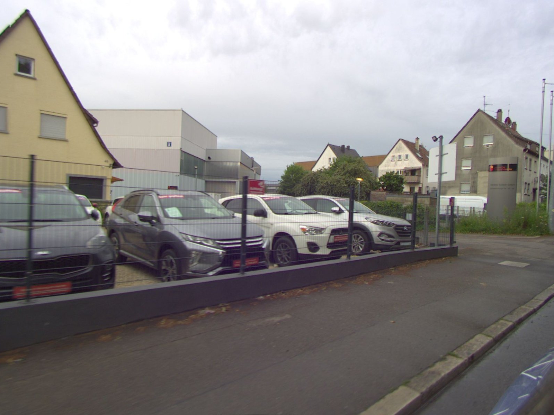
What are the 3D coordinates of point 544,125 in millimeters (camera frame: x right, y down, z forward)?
(16545, -4889, 22332)

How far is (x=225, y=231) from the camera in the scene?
17.6 ft

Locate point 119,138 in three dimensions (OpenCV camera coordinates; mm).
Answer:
(-19959, -8419, 42432)

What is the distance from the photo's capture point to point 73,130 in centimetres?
1799

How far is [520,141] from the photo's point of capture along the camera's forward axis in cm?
4045

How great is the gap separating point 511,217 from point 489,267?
1371cm

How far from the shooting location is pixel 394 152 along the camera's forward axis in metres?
62.4

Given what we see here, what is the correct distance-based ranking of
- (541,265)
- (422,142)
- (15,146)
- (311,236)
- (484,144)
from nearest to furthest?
1. (311,236)
2. (541,265)
3. (15,146)
4. (484,144)
5. (422,142)

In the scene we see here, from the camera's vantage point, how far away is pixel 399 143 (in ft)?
203

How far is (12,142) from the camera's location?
16170 mm

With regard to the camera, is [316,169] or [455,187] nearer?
[455,187]

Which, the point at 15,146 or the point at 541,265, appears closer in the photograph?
the point at 541,265

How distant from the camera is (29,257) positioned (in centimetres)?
361

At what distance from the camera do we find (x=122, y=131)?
42.4 meters

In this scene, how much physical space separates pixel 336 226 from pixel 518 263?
5.29 meters

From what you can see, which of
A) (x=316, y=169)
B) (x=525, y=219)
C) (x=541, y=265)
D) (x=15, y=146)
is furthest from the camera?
(x=316, y=169)

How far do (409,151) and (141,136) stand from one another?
143ft

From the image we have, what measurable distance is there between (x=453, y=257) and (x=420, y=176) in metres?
53.3

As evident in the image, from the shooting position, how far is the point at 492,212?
19.9 metres

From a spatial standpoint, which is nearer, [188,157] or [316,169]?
[188,157]

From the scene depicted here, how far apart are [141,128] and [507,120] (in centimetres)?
4927

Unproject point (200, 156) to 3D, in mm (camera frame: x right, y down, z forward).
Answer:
(-11284, -7170, 49921)

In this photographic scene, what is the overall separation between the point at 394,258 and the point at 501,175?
52.0ft
